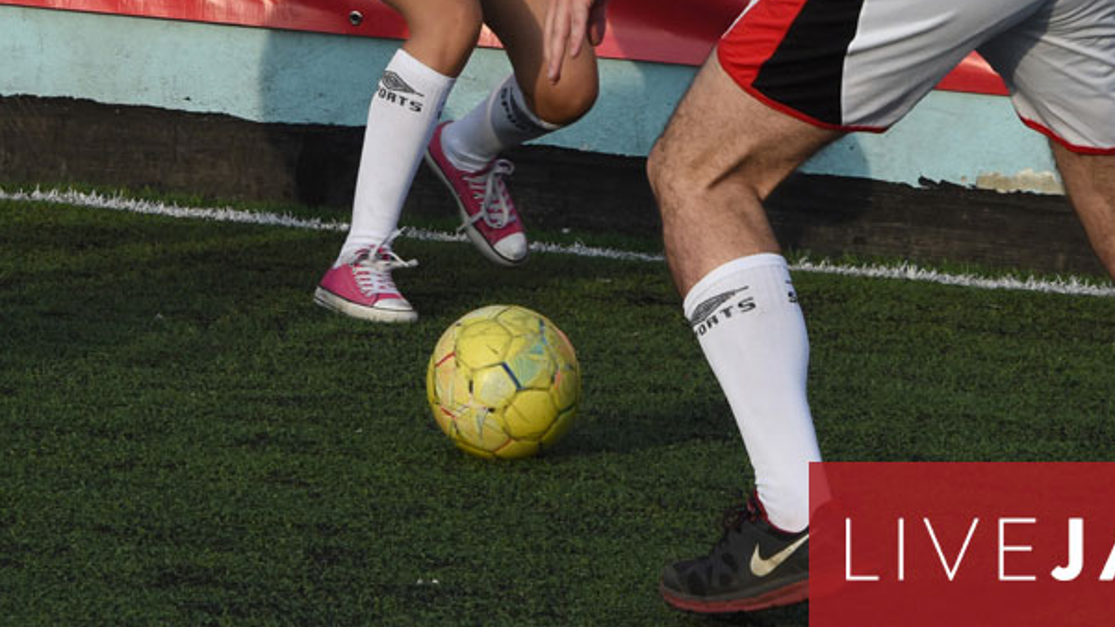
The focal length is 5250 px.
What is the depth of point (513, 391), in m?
10.172
